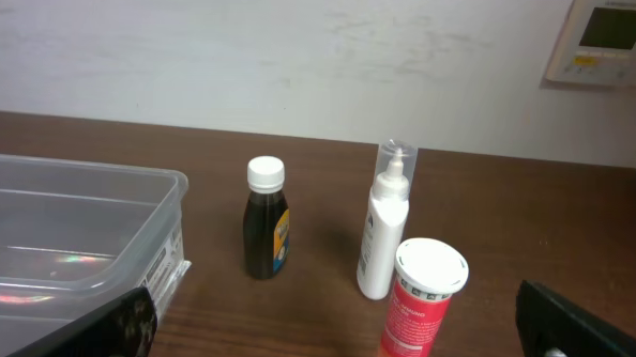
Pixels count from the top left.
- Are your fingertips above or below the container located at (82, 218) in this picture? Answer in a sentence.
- In the picture, the fingertips are below the container located at (82, 218).
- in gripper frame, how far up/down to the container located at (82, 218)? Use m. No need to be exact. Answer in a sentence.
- It's 0.09 m down in the gripper's frame.
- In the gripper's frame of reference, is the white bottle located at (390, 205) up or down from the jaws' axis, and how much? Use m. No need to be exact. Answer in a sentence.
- The gripper should go 0.06 m down.
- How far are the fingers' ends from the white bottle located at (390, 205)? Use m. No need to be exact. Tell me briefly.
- 0.18 m in a straight line.
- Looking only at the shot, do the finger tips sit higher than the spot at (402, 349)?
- Yes.
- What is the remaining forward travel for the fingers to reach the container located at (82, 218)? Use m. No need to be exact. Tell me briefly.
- Something like 0.20 m.
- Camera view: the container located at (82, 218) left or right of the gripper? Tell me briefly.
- left
